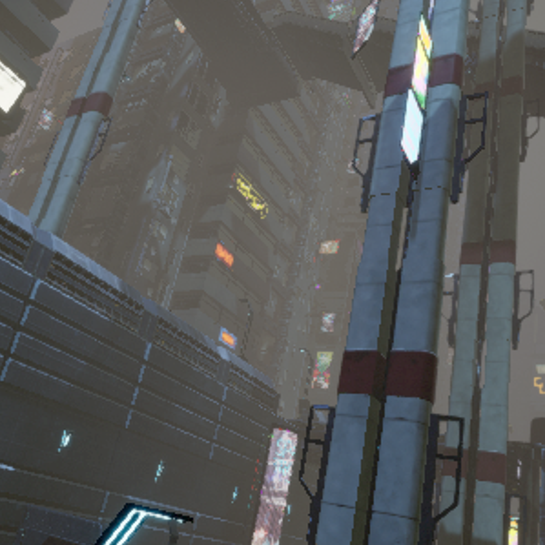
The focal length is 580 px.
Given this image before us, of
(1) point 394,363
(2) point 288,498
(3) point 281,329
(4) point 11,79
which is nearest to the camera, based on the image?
(1) point 394,363

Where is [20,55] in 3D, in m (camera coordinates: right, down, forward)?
(-14.26, -12.16, 32.81)

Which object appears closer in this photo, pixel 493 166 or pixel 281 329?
pixel 493 166

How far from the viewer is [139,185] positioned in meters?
42.4

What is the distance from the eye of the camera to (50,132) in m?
52.9

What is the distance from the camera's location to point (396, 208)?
15897 millimetres

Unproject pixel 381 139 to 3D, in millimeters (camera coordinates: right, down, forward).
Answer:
(3069, -3741, 16996)

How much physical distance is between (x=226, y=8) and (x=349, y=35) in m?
8.93

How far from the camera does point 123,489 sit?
73.2 ft

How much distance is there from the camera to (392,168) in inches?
643

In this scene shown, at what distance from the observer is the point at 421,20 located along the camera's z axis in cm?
1657

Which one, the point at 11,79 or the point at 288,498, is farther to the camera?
the point at 288,498

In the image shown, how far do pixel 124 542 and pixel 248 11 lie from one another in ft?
138

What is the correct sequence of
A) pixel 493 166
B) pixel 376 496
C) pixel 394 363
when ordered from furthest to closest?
pixel 493 166 > pixel 394 363 > pixel 376 496

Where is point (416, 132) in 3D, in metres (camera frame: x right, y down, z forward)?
(3.73, -3.64, 15.71)

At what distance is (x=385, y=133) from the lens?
1702cm

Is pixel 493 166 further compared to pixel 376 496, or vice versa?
pixel 493 166

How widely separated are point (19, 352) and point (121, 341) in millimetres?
4596

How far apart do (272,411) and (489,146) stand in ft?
58.2

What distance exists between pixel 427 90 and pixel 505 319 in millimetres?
11228

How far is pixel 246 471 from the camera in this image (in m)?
29.5

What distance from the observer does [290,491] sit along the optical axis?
3350 cm

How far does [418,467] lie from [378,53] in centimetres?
3198
